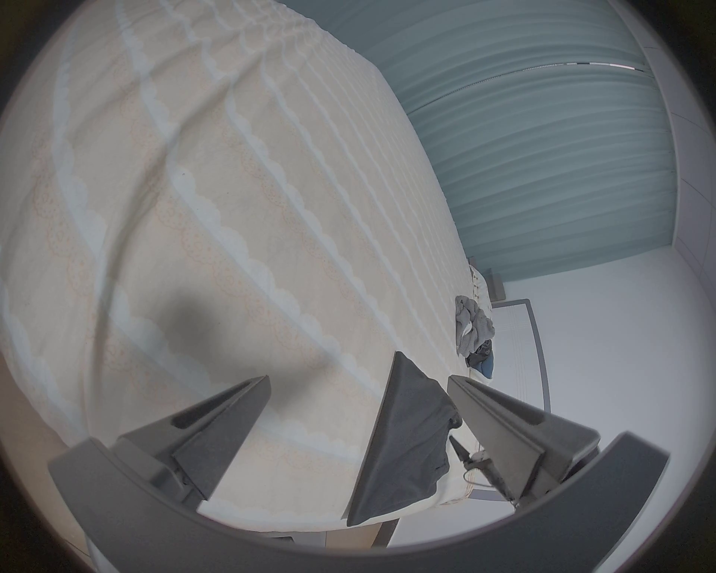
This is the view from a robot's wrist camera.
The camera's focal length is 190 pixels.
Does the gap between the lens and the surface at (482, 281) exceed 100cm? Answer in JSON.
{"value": true}
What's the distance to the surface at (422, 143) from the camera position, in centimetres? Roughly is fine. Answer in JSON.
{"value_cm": 113}
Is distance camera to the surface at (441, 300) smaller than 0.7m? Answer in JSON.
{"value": true}
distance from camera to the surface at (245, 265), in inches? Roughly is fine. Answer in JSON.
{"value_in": 5}
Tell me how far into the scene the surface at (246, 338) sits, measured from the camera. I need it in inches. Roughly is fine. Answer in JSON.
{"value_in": 4}
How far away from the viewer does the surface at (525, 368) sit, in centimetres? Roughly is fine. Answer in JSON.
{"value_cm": 98}
